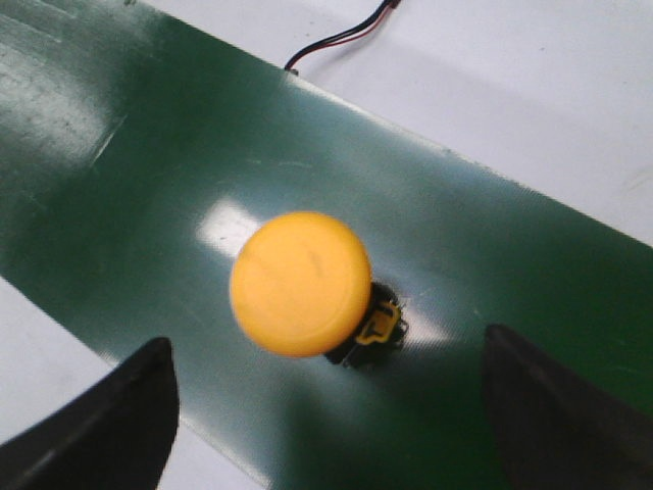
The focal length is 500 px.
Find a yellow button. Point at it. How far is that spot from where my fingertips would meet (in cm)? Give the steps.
Where the fingertips would meet: at (336, 371), depth ~ 11.7 cm
Yellow button: at (300, 286), depth ~ 12.9 cm
Ahead = object depth - fingertip depth = 12.9 - 11.7 = 1.2 cm
Right of the fingertips ~ -0.9 cm
Down from the fingertips ~ -1.8 cm
Straight-line distance = sqrt(ahead**2 + right**2 + down**2) = sqrt(1.2**2 + (-0.9)**2 + (-1.8)**2) = 2.3 cm
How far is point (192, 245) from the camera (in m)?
0.217
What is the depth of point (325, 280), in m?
0.128
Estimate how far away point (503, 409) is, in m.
0.102
